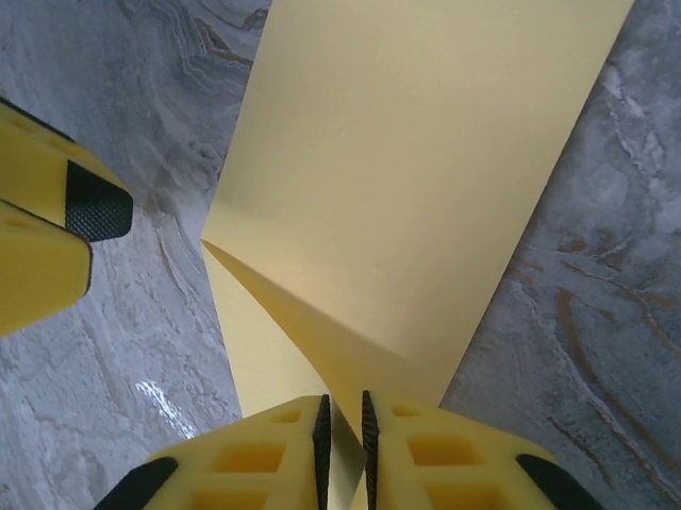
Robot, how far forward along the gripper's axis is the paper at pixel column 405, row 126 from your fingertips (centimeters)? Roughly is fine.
approximately 5 centimeters
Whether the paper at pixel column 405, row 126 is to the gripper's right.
yes
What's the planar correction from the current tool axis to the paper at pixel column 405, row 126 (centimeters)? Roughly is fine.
right 2 centimeters, then up 6 centimeters
